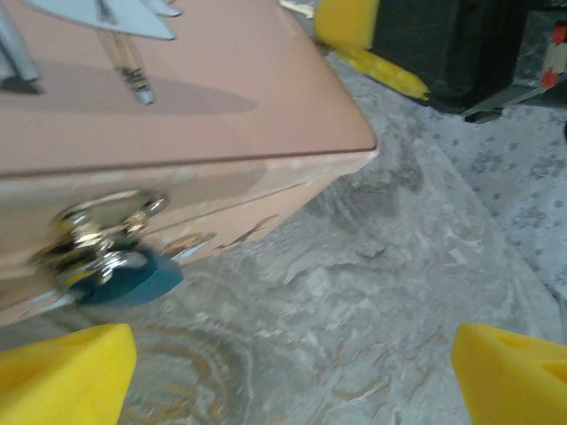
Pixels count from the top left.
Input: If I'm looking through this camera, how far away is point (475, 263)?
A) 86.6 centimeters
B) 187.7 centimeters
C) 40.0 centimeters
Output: C
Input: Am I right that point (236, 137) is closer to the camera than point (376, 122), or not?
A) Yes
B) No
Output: A
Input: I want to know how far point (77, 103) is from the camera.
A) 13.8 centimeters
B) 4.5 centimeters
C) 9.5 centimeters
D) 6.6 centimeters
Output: D
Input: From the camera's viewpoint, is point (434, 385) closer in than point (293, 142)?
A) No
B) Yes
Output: A
